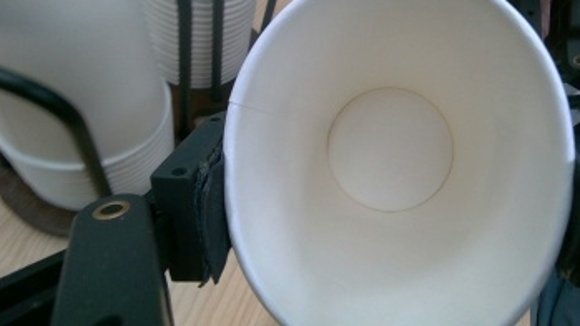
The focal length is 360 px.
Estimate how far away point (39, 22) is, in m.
0.108
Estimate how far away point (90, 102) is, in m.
0.138
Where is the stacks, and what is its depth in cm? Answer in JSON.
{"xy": [77, 93], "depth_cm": 13.2}
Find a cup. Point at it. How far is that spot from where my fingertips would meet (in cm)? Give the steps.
Where the fingertips would meet: pixel (368, 150), depth ≈ 11.4 cm
Cup: pixel (393, 152), depth ≈ 11.9 cm
Ahead = object depth - fingertip depth = 11.9 - 11.4 = 0.5 cm
Right of the fingertips ≈ 0.9 cm
Down from the fingertips ≈ 0.1 cm
Total distance = √(ahead² + right² + down²) = √(0.5² + 0.9² + 0.1²) = 1.0 cm
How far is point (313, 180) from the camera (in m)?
0.106
